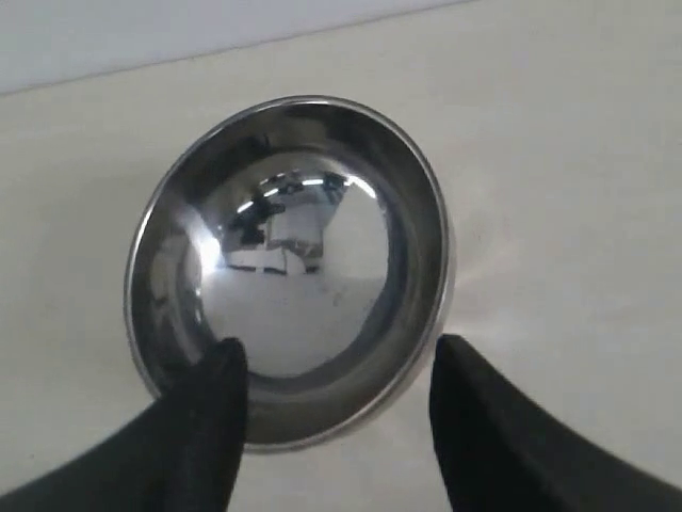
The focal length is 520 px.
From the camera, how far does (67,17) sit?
1.105 feet

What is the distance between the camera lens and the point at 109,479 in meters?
0.066

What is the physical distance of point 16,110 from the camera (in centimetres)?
40.0

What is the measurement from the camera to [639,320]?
208 mm

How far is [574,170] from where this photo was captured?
0.776 ft

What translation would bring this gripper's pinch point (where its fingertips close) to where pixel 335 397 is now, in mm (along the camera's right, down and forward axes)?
(-1, 25, 65)

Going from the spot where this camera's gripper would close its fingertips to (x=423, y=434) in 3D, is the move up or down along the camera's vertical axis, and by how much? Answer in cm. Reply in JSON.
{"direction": "down", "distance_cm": 5.2}

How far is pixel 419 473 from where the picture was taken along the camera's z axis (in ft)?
0.714

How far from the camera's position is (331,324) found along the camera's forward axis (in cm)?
25.0

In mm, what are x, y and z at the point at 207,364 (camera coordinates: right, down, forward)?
(-25, 25, 101)

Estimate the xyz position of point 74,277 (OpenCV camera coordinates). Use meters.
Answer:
(-0.161, 0.026, 0.322)

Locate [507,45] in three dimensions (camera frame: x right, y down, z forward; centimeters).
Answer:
(8.6, -9.7, 27.0)

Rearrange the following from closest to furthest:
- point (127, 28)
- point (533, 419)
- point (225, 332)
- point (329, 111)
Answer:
point (533, 419) → point (329, 111) → point (225, 332) → point (127, 28)

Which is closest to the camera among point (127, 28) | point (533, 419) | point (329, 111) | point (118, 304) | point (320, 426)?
point (533, 419)

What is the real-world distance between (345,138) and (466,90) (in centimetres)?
8.6

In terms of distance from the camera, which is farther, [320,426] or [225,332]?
[225,332]

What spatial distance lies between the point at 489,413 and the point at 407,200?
0.127m

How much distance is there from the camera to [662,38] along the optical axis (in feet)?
0.796

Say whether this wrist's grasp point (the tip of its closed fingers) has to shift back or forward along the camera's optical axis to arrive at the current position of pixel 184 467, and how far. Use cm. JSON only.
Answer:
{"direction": "back", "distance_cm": 4.4}

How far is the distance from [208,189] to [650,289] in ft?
0.621

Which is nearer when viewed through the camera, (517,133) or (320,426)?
(320,426)

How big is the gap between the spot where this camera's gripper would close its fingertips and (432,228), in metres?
0.086

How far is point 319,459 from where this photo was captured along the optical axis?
0.234 metres

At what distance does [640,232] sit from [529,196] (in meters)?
0.046

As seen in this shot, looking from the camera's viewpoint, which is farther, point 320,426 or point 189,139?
point 189,139

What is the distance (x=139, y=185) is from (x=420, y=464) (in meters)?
0.230

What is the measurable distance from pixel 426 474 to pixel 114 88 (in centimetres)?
31.6
